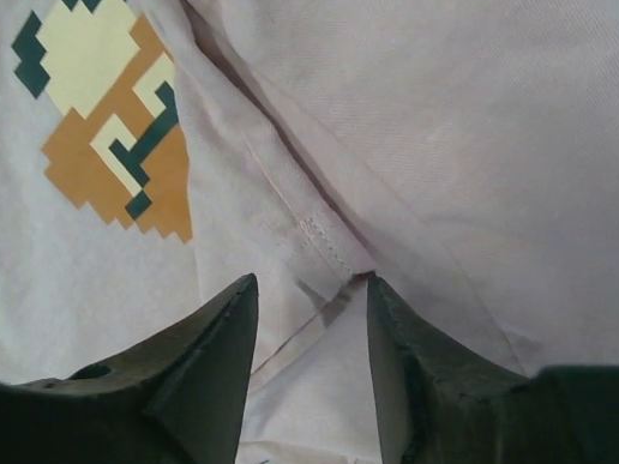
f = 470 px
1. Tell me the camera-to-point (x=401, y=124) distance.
14.7 centimetres
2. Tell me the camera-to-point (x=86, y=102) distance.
18.7 centimetres
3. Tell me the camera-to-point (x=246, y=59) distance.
15.6 centimetres
